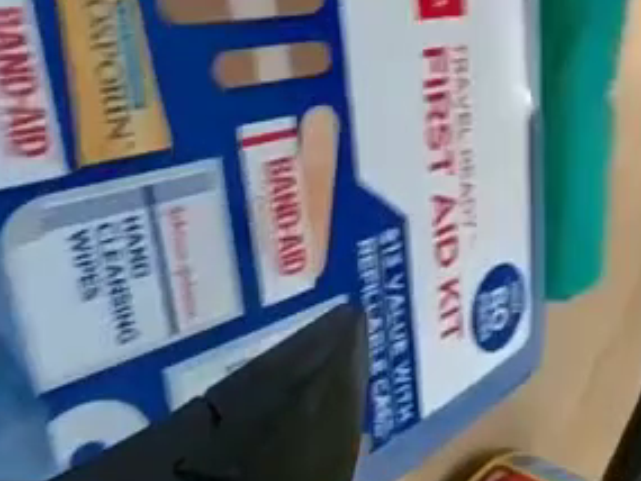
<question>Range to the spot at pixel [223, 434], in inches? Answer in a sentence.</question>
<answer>The spot at pixel [223, 434] is at a depth of 3in.</answer>
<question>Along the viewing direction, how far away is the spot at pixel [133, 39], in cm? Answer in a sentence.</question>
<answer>The distance between the lens and the spot at pixel [133, 39] is 10cm.</answer>
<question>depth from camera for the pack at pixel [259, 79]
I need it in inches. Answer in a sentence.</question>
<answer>From the viewpoint of this photo, the pack at pixel [259, 79] is 5in away.</answer>
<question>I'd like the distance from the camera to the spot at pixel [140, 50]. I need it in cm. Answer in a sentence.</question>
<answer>The z-distance from the camera to the spot at pixel [140, 50] is 11cm.</answer>
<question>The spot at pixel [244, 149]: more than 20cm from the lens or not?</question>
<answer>no</answer>
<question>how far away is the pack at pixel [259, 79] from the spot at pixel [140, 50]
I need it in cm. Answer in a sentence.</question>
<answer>The straight-line distance between the spot at pixel [140, 50] and the pack at pixel [259, 79] is 2cm.</answer>
